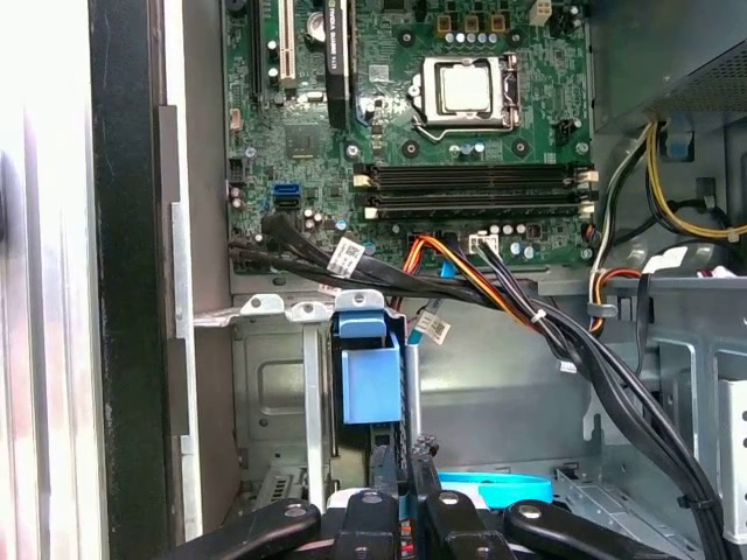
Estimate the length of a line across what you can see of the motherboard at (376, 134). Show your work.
Physical span: about 24.5 cm
Opposite edges: (228, 134), (590, 134)
Span in pixels = 590 - 228 = 362 px
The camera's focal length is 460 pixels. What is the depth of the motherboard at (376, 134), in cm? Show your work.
Distance = focal length * physical span / span in pixels = 460 * 24.5 / 362 = 31.1 cm
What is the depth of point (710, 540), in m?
0.20
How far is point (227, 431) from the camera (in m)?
0.28
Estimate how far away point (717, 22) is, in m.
0.22
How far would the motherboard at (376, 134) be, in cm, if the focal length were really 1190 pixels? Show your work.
Distance = focal length * physical span / span in pixels = 1190 * 24.5 / 362 = 80.5 cm
